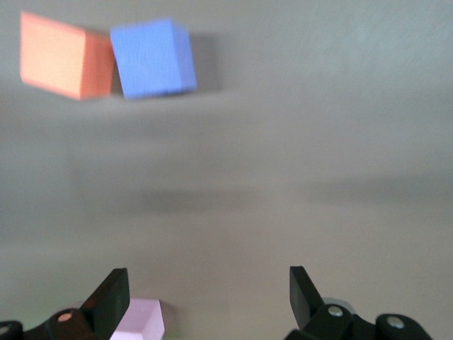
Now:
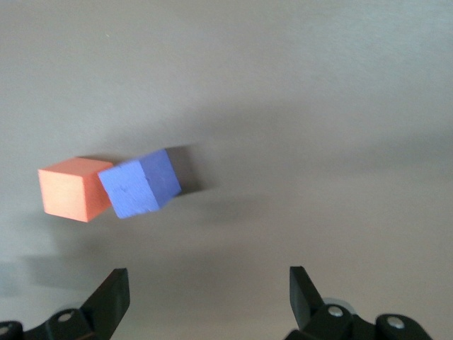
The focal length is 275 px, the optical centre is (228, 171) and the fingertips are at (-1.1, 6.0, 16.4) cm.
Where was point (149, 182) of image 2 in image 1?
[176, 49]
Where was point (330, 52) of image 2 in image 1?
out of view
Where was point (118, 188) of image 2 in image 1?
[133, 54]
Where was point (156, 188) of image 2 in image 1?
[181, 62]
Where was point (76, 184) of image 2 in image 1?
[75, 42]
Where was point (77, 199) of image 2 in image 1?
[72, 63]
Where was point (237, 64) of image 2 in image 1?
out of view
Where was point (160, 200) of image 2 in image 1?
[183, 78]
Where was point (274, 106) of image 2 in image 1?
out of view
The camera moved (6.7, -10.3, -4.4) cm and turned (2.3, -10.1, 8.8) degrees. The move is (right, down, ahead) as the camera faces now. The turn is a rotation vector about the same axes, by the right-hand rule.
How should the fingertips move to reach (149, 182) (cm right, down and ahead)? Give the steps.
In image 1: (176, 49)
Lens distortion: small
Corrected for the turn = (176, 49) rotated by (-2.3, 10.1, -8.8) degrees = (209, 70)
Disparity in y = 70 − 182 = -112 px
Pixels from centre = 70 − 171 = -101 px
Depth = (focal length × move down − pixels from centre × move ahead) ÷ disparity = (275 × (-10.3) − (-101) × (-4.4)) ÷ (-112) = (-2832.5 − 444.4) ÷ (-112) = -3276.9 ÷ (-112) = 29.3 cm
Right of the camera = (x − centre x) × depth ÷ focal length = (149 − 228) × 29.3 ÷ 275 = -8.4 cm
Down from the camera = (y − centre y) × depth ÷ focal length = (182 − 171) × 29.3 ÷ 275 = 1.2 cm
From the fingertips = (right, down, depth) − fingertips = (-8.4, 1.2, 29.3) − (-1.1, 6.0, 16.4) = (-7.3, -4.8, 12.9) cm
Between the fingers? no
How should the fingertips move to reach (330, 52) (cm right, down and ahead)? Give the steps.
In image 1: out of view, so can't triangulate
Depth by eye ≈ 26.7 cm
Right of the camera ≈ 10.1 cm
Down from the camera ≈ -11.6 cm
From the fingertips = (right, down, depth) − fingertips = (10.1, -11.6, 26.7) − (-1.1, 6.0, 16.4) = (11.2, -17.6, 10.3) cm
Between the fingers? no
